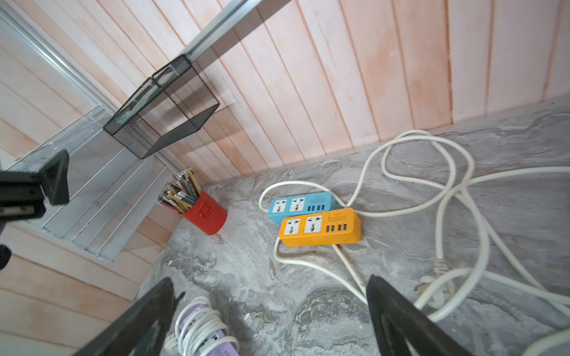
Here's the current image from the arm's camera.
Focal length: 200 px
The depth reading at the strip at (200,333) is 34 cm.
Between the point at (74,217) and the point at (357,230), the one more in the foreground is the point at (357,230).
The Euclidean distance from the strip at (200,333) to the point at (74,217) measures 49 cm.
